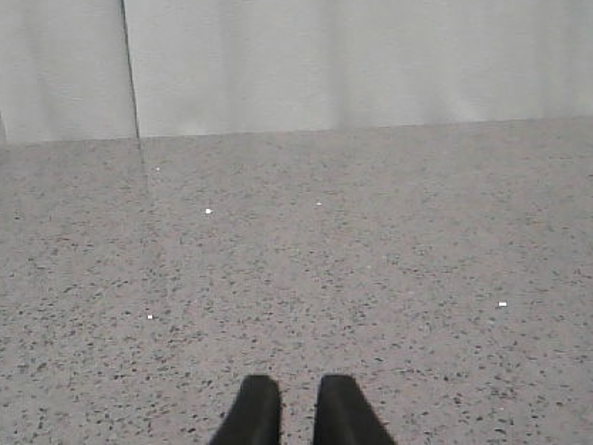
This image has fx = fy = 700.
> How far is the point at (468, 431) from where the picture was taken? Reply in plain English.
It's 246 mm away.
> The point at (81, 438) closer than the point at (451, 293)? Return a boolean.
true
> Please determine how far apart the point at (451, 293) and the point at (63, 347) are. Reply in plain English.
Close to 181 mm.
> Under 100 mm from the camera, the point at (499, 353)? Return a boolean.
false
